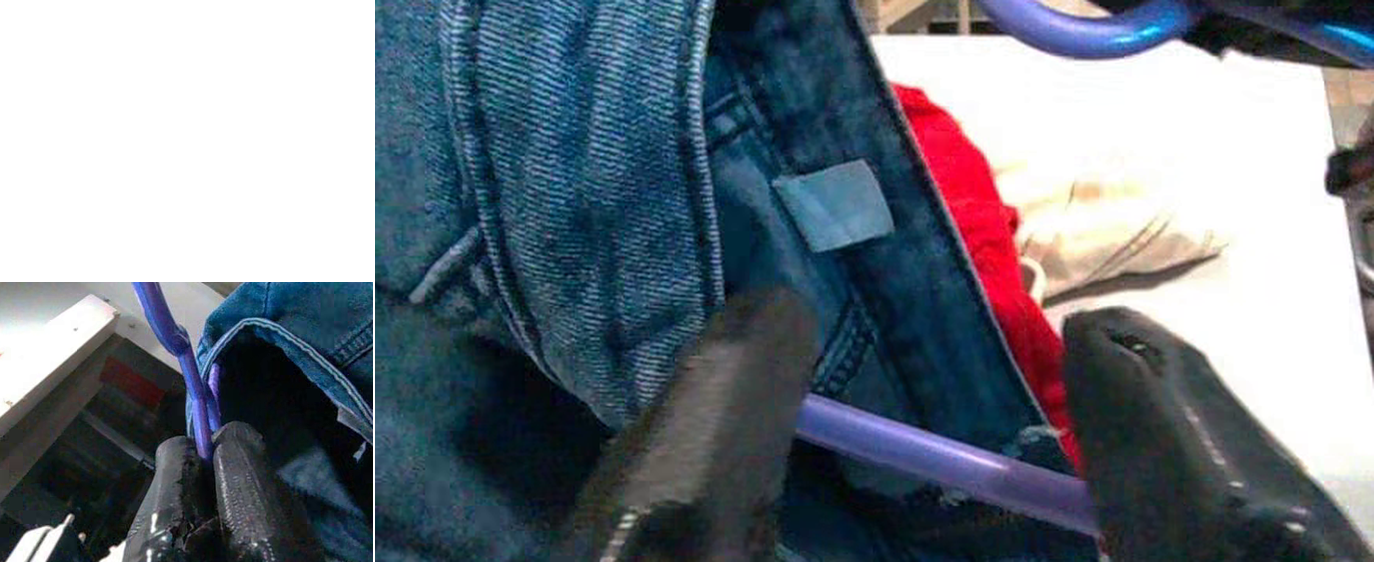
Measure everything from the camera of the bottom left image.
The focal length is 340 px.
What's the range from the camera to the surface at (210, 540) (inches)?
2.5 in
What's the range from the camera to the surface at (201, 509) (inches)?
2.7 in
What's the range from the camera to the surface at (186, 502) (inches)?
2.6 in
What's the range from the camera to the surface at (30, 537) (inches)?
7.7 in
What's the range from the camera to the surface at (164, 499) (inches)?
2.7 in
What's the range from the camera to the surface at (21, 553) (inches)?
7.4 in
